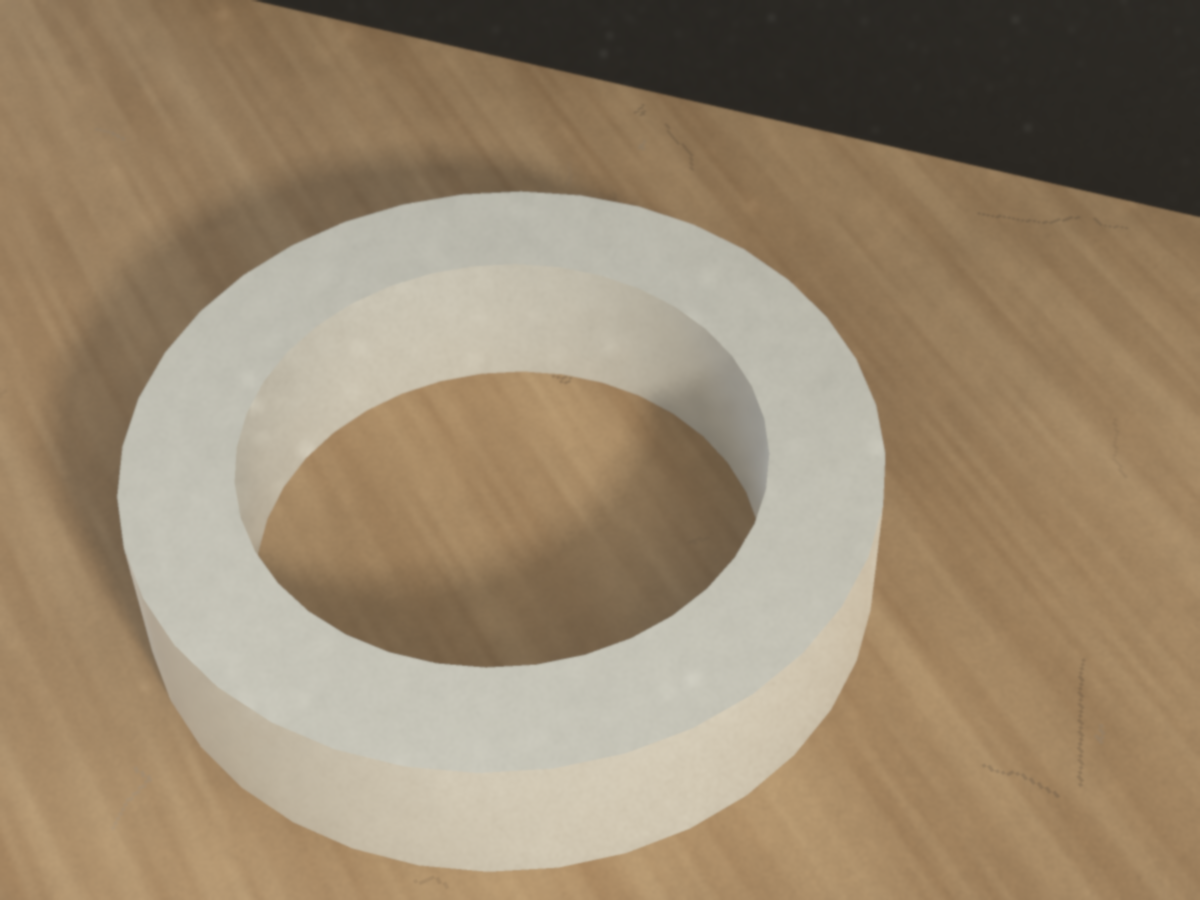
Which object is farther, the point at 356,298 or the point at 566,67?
the point at 566,67

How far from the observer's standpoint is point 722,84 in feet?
1.336

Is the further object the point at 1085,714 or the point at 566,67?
the point at 566,67

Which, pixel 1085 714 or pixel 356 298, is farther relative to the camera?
pixel 356 298

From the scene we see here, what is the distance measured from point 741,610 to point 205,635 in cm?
7.2

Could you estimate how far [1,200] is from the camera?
0.398 meters

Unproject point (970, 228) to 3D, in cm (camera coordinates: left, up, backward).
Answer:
(-6.3, 3.8, -39.0)

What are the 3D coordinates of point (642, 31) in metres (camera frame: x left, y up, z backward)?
(-0.008, 0.074, -0.405)

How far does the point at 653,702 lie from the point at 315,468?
84mm

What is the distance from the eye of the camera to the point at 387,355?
1.176ft

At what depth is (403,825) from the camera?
302 millimetres

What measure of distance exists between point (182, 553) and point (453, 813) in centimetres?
5.3

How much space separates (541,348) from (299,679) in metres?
0.085

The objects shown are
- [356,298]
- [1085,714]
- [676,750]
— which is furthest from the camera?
[356,298]

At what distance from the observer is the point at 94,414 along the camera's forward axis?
14.35 inches

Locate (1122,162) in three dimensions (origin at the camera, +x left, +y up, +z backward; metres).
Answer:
(-0.089, 0.049, -0.388)

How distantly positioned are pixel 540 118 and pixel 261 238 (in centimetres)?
5.6

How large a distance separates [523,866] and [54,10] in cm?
20.9

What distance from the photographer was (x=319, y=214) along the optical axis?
0.394m

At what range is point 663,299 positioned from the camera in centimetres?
34.6

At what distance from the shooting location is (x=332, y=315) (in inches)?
13.56

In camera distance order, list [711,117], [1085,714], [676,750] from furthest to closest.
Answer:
[711,117], [1085,714], [676,750]

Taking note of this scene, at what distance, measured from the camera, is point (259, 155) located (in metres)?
0.405
